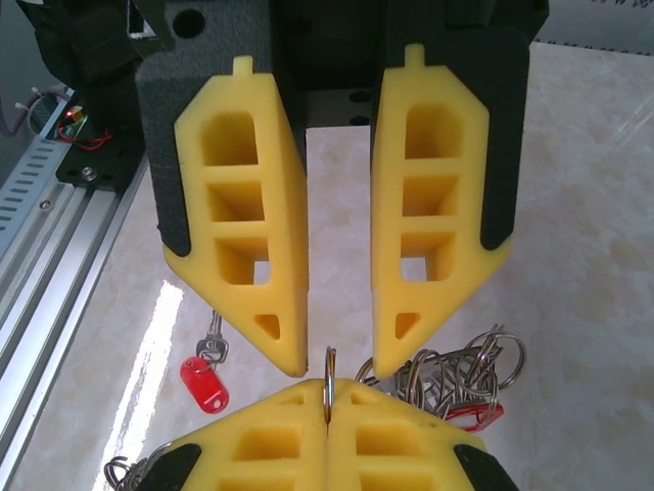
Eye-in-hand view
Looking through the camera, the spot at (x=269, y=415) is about 7.3 centimetres away.
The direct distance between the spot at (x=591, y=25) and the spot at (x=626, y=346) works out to 51.4 centimetres.
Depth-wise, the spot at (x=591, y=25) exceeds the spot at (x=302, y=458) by 54.6 centimetres.
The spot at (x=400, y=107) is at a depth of 7.5 centimetres.
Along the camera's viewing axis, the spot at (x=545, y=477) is 30.2 centimetres out.
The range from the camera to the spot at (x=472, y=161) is 7.6 centimetres.
